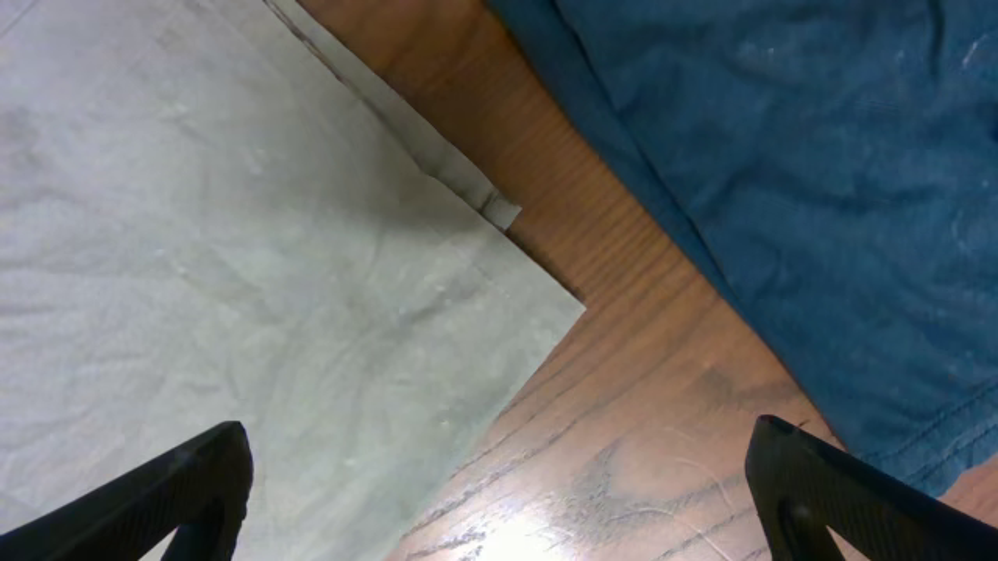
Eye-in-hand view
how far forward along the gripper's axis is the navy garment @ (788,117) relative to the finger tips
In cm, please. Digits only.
16.8
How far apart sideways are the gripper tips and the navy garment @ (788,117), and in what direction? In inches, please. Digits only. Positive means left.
-5.2
